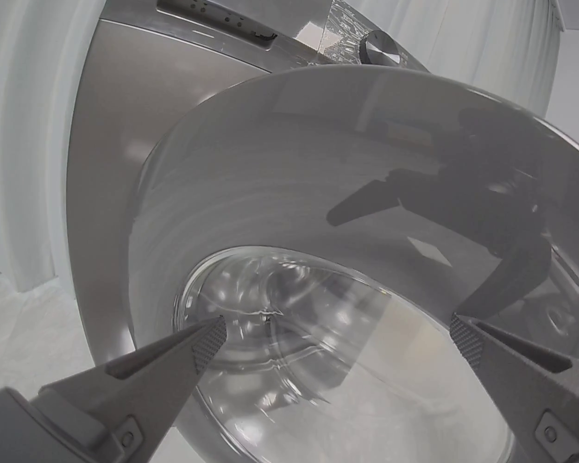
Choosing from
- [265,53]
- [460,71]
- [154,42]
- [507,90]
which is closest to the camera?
[154,42]

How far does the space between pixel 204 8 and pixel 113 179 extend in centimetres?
18.3

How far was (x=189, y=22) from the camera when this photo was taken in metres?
0.165

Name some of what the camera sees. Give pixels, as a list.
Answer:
- glass bowl (333, 391)

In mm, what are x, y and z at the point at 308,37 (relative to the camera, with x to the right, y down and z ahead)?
(12, -199, 200)

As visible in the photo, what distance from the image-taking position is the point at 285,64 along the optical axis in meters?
0.213

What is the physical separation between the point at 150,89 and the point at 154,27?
0.187ft

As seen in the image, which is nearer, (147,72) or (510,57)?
(147,72)

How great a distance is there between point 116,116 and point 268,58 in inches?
6.18

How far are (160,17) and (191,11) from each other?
1.14 inches

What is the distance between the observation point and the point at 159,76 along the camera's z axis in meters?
0.183

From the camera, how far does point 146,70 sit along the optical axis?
6.93 inches

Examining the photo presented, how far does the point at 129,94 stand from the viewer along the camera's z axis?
0.182m

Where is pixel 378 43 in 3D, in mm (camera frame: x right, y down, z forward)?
(101, -228, 223)

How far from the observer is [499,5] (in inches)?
25.07

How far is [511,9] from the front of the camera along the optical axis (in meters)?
0.665

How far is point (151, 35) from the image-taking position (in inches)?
6.33

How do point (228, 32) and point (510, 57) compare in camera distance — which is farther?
point (510, 57)
